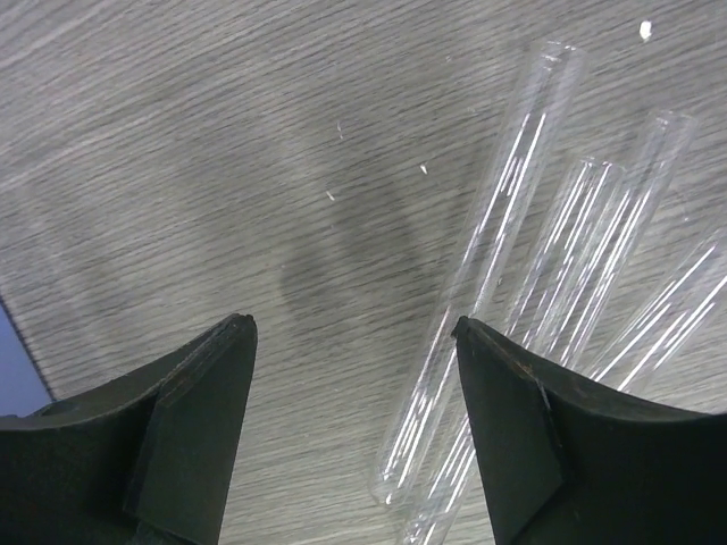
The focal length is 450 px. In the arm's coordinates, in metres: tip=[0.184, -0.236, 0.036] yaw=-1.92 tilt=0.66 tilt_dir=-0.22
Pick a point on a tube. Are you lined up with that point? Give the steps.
Tube: at (553, 70)
Going straight down, the gripper lands at: (361, 308)
Offset right in the picture ≈ 0.063 m
Offset up in the picture ≈ 0.084 m
Picture right, in the arm's axes = (cos(yaw), sin(yaw)) = (cos(-1.92), sin(-1.92)) = (-0.342, -0.940)
Picture up, in the arm's axes = (-sin(yaw), cos(yaw)) = (0.940, -0.342)
Move = offset right * picture right + offset up * picture up = 0.063 * (-0.342, -0.940) + 0.084 * (0.940, -0.342) = (0.057, -0.088) m
Goal = tip + move = (0.184, -0.236) + (0.057, -0.088) = (0.241, -0.324) m
Length of the move = sqrt(0.057^2 + (-0.088)^2) = 0.105 m
Lined up (within 0.02 m)? 0.105 >= 0.02, so no
